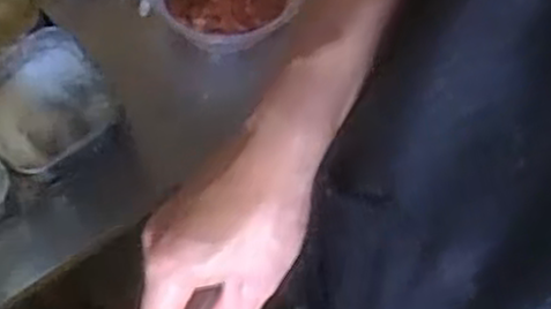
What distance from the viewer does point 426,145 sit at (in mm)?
394

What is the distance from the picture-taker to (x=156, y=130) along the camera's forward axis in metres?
0.79

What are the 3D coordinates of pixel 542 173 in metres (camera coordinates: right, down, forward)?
(0.098, 0.007, 0.334)

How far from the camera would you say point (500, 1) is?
0.33 m

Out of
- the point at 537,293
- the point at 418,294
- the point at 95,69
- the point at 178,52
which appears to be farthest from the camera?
the point at 178,52

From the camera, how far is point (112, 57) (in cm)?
80.8

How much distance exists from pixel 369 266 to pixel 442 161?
0.319 feet

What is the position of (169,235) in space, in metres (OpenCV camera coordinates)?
(-0.056, 0.043, 0.467)

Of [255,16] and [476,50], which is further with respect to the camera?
[255,16]

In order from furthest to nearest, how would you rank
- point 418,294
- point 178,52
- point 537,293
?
point 178,52, point 418,294, point 537,293

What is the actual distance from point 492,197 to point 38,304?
502mm

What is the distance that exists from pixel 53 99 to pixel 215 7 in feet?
0.54

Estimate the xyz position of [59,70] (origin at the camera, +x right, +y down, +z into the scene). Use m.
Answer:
(-0.190, -0.074, 0.776)

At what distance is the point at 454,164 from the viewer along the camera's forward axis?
0.38m

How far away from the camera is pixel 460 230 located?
0.39 meters

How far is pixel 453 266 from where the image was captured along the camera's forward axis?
0.40m

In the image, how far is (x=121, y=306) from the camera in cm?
80.3

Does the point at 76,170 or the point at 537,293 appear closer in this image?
the point at 537,293

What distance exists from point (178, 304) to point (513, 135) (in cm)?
21.6

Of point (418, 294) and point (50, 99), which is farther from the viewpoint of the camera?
point (50, 99)

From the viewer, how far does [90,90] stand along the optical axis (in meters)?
0.78

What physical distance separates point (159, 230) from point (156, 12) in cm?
36.5

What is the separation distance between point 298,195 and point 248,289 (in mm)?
57
